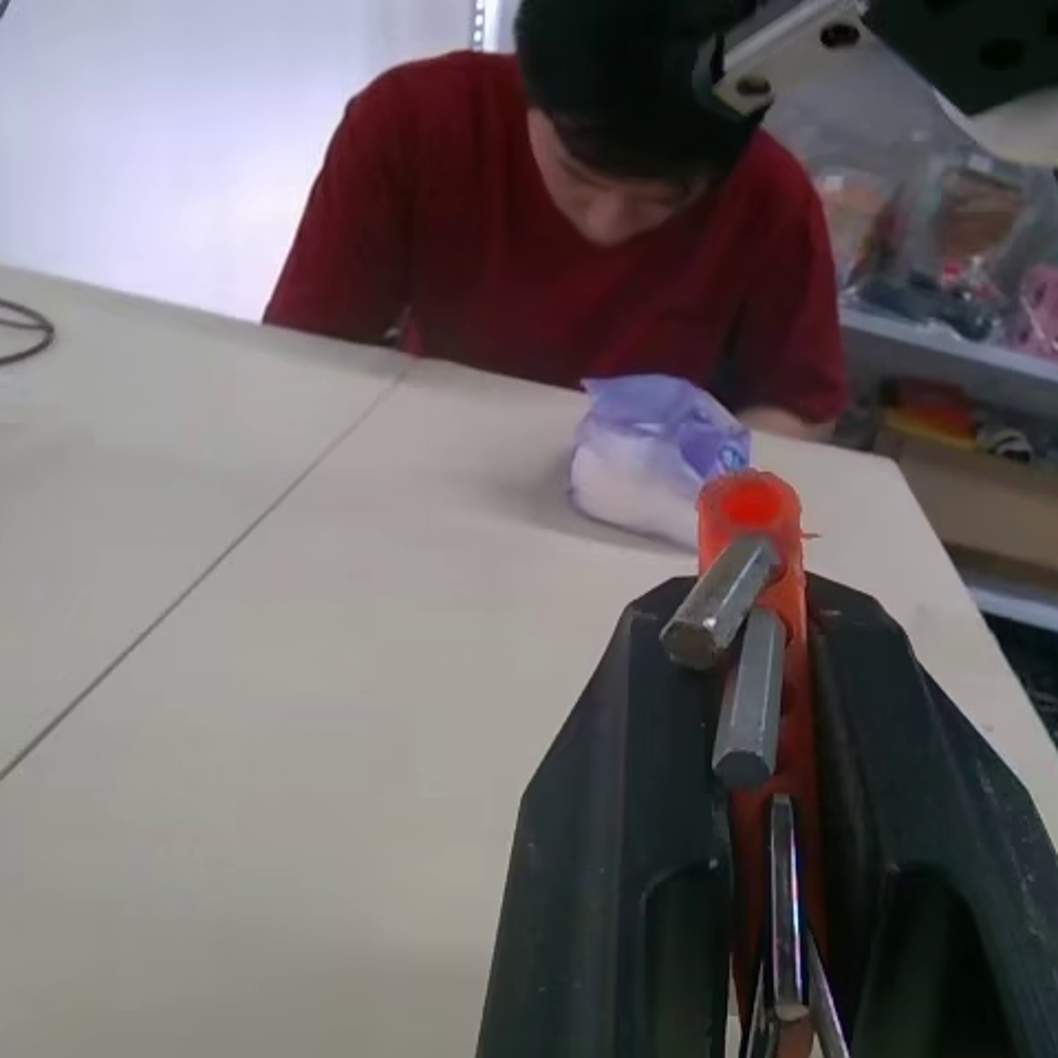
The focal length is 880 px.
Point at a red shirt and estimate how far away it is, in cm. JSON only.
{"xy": [560, 221], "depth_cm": 79.1}
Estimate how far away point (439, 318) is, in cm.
86.1
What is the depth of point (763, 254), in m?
0.83
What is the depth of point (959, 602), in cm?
52.0
